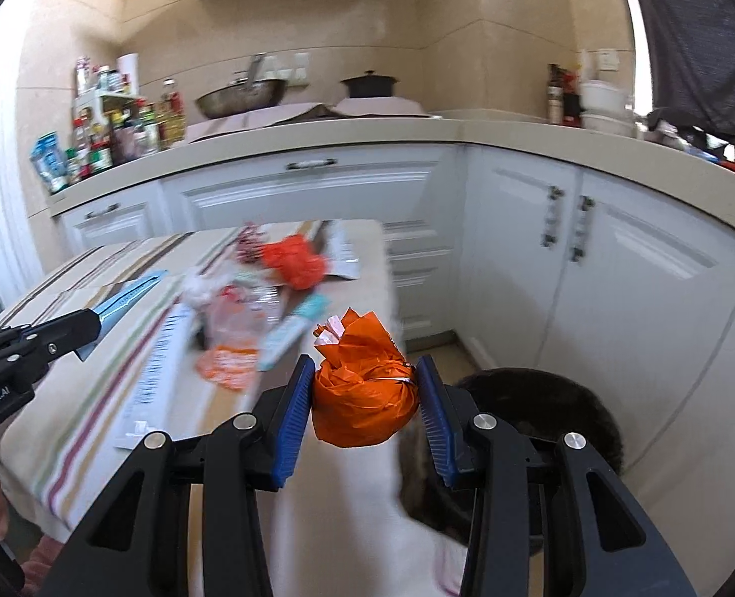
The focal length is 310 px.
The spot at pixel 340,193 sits 739 millimetres from the camera.
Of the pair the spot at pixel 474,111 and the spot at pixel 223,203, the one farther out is the spot at pixel 474,111.
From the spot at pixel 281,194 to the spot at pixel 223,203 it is 150 millimetres.
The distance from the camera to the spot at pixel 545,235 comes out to 503 millimetres.
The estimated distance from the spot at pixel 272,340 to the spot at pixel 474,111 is 947 millimetres.
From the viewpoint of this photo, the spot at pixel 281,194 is 705 millimetres away.
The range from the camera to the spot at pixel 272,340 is 228 millimetres.
